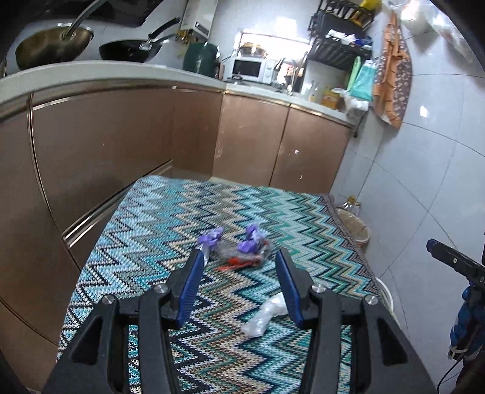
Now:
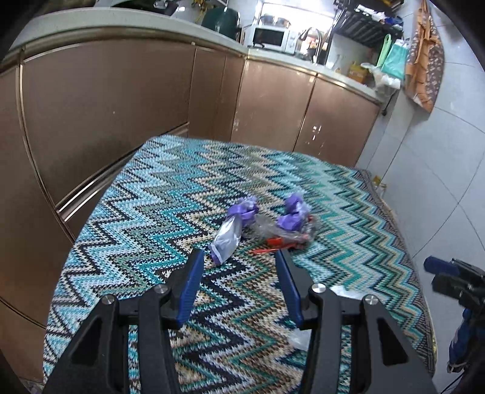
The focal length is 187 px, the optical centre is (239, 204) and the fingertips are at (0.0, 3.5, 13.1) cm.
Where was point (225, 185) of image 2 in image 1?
[199, 219]
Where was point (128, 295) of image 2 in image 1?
[128, 297]
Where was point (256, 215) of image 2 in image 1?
[219, 243]
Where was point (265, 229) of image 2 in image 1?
[226, 252]
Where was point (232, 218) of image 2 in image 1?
[201, 245]
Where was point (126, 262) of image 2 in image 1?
[127, 276]
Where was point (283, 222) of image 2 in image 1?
[242, 247]
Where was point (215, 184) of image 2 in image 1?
[192, 218]
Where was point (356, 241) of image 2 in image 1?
[309, 258]
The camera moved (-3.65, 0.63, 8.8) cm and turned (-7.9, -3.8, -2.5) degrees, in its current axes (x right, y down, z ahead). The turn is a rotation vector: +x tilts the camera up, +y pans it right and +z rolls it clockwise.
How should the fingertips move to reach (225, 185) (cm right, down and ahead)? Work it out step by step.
In image 1: (199, 219)
Lens distortion: too large to triangulate
Depth by eye: about 31.5 cm
Right of the camera = (x - centre x) * depth / focal length = (225 - 239) * 31.5 / 187 = -2.4 cm
Down from the camera = (y - centre y) * depth / focal length = (185 - 204) * 31.5 / 187 = -3.2 cm
From the fingertips = (right, down, depth) - fingertips = (-2.4, -3.2, 31.5) - (0.0, 3.5, 13.1) = (-2.4, -6.7, 18.4) cm
Is that point where the fingertips would close? no
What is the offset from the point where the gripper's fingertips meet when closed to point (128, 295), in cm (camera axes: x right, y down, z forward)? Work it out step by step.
In image 1: (128, 297)
Lens distortion: too large to triangulate
Depth by eye: about 15.2 cm
Right of the camera: about -11.6 cm
Down from the camera: about 9.5 cm
From the fingertips = (right, down, depth) - fingertips = (-11.6, 9.5, 15.2) - (0.0, 3.5, 13.1) = (-11.6, 6.0, 2.1) cm
Is that point where the fingertips would close? no
